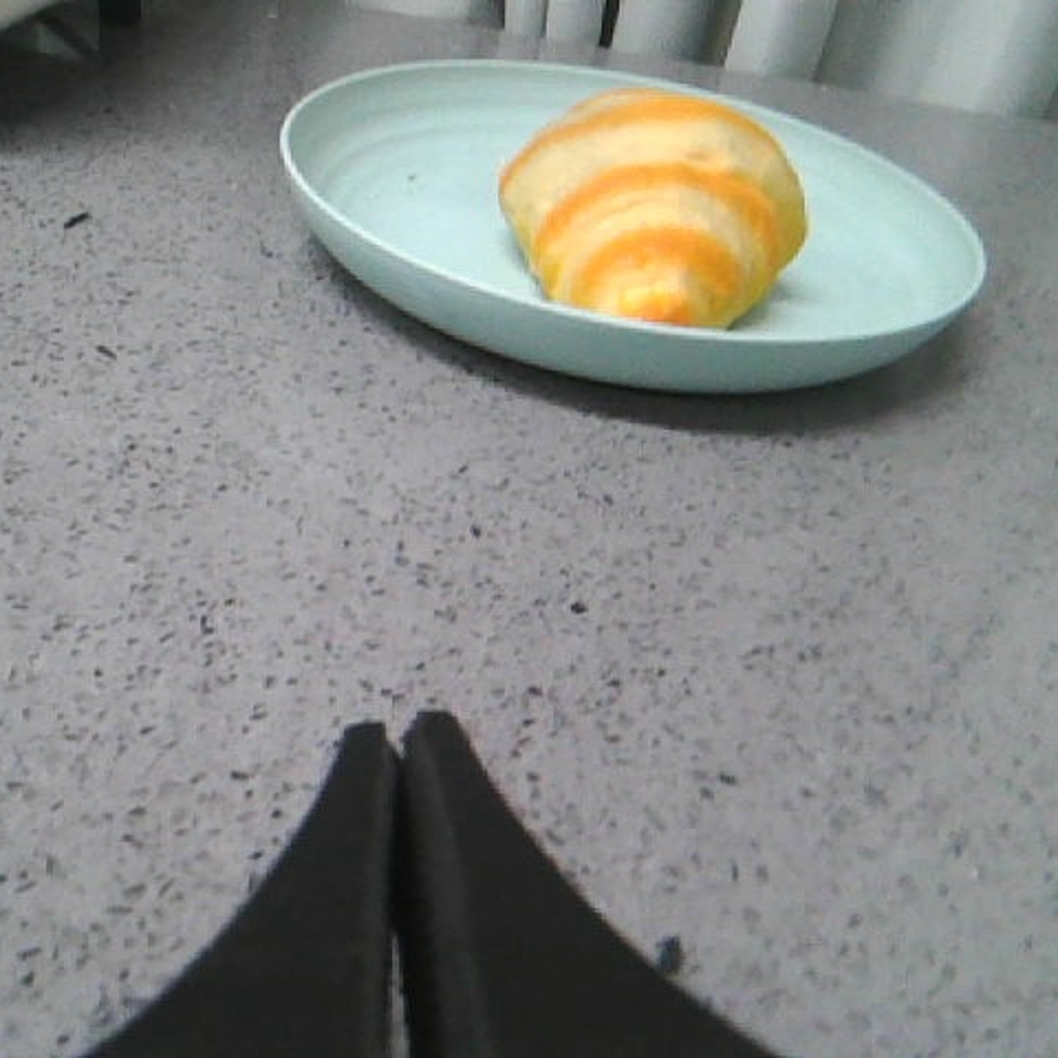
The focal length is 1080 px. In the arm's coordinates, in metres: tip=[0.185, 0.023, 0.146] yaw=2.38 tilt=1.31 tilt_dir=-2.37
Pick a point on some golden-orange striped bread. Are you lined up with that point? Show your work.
Golden-orange striped bread: pixel (655, 208)
Going straight down, the gripper lands at: (385, 1002)
Gap right in the picture: about 0.067 m
Gap up in the picture: about 0.185 m
Picture right, in the arm's axes = (cos(yaw), sin(yaw)) = (cos(2.38), sin(2.38)) = (-0.724, 0.690)
Picture up, in the arm's axes = (-sin(yaw), cos(yaw)) = (-0.690, -0.724)
Move = gap right * picture right + gap up * picture up = 0.067 * (-0.724, 0.690) + 0.185 * (-0.690, -0.724) = (-0.176, -0.088) m
New position = tip + move = (0.185, 0.023) + (-0.176, -0.088) = (0.009, -0.065) m
Length of the move = sqrt((-0.176)^2 + (-0.088)^2) = 0.197 m
Lined up (within 0.02 m)? 0.197 >= 0.02, so no
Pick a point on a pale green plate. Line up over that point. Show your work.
Pale green plate: pixel (400, 190)
Going straight down, the gripper lands at: (385, 1002)
Gap right in the picture: about 0.007 m
Gap up in the picture: about 0.269 m
Picture right, in the arm's axes = (cos(yaw), sin(yaw)) = (cos(2.38), sin(2.38)) = (-0.724, 0.690)
Picture up, in the arm's axes = (-sin(yaw), cos(yaw)) = (-0.690, -0.724)
Move = gap right * picture right + gap up * picture up = 0.007 * (-0.724, 0.690) + 0.269 * (-0.690, -0.724) = (-0.191, -0.190) m
New position = tip + move = (0.185, 0.023) + (-0.191, -0.190) = (-0.006, -0.167) m
Length of the move = sqrt((-0.191)^2 + (-0.190)^2) = 0.269 m
Lined up to begin with (within 0.02 m)? 0.269 >= 0.02, so no
